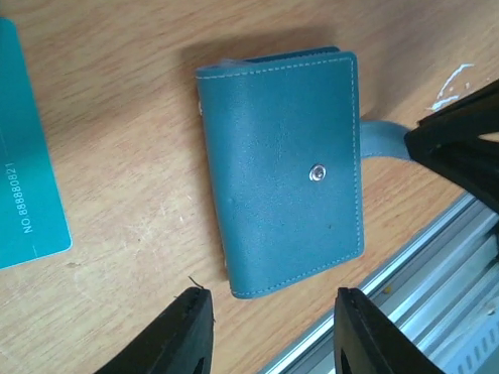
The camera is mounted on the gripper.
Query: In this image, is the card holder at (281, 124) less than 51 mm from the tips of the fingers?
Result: no
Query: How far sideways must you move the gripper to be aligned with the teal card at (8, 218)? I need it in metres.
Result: left 0.096 m
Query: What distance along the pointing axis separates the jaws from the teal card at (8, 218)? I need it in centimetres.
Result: ~4.6 cm
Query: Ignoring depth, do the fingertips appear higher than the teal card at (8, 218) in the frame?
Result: no
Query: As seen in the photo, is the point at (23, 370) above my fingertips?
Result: no
